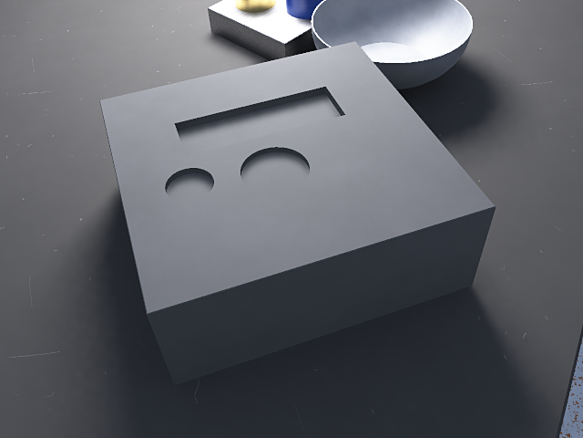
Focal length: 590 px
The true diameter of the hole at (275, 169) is 45mm.
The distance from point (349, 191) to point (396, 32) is 316mm.
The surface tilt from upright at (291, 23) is 90 degrees.
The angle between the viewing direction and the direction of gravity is 43 degrees.
